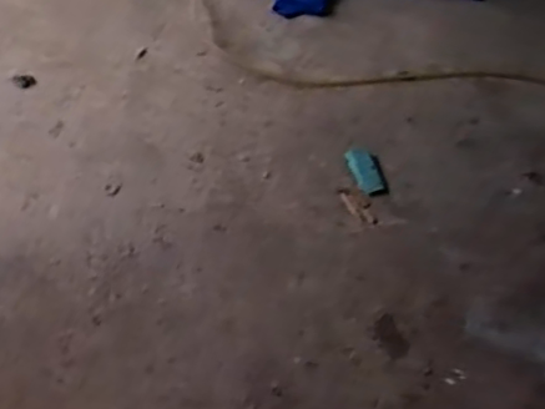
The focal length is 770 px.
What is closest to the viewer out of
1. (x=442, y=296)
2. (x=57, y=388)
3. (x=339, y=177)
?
(x=57, y=388)

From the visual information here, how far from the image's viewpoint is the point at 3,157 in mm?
1293

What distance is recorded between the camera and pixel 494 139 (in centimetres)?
139.3

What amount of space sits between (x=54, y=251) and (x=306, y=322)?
0.398 metres

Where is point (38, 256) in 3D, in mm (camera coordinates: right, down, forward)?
(-355, 78, 1164)

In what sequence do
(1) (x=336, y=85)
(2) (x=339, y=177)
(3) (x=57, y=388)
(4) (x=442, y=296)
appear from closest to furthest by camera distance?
(3) (x=57, y=388) < (4) (x=442, y=296) < (2) (x=339, y=177) < (1) (x=336, y=85)

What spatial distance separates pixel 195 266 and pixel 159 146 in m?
0.264

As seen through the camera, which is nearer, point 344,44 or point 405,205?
point 405,205

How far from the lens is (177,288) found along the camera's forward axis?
114.7 centimetres

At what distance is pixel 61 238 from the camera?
1.191m

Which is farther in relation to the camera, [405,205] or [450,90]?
[450,90]

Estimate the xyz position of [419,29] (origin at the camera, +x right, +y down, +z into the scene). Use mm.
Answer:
(301, -359, 1589)

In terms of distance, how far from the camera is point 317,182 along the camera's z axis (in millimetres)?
1303

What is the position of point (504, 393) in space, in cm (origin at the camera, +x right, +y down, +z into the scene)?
(30.8, 25.1, 103.3)

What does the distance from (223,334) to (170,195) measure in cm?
27.9

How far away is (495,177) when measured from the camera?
133.5cm

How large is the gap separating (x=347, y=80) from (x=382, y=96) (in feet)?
0.253

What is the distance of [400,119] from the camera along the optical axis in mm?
1409

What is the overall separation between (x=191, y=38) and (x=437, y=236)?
25.10 inches

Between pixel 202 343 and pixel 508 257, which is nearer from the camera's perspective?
pixel 202 343

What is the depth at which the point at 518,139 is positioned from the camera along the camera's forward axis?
54.83 inches

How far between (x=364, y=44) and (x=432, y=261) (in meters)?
0.530

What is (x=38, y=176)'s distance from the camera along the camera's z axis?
50.12 inches
